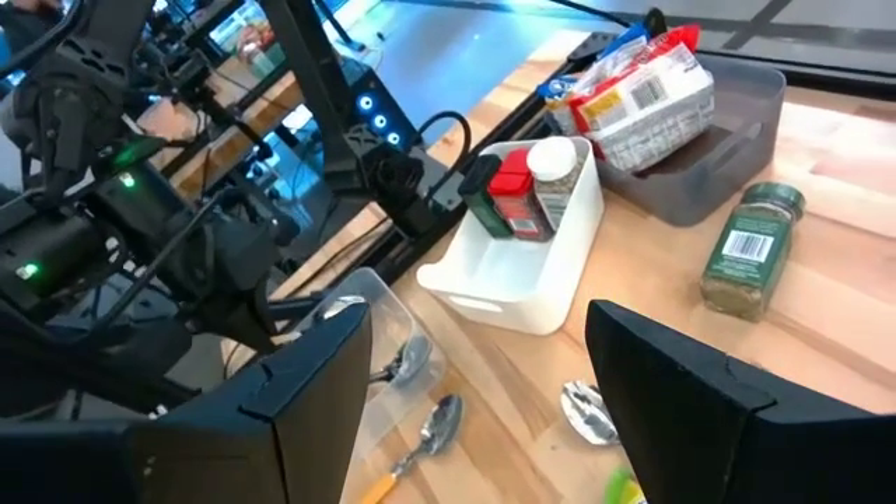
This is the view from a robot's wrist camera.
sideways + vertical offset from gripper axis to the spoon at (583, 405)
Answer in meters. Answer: 0.099 meters right, then 0.188 meters down.
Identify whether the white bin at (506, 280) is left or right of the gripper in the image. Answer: Right.
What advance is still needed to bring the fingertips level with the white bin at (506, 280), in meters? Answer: About 0.361 meters.
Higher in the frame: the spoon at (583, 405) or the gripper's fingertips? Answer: The gripper's fingertips.
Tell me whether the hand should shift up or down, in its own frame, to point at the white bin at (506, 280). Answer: Down.
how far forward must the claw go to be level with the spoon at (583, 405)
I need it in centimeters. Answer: About 19.9 centimeters.
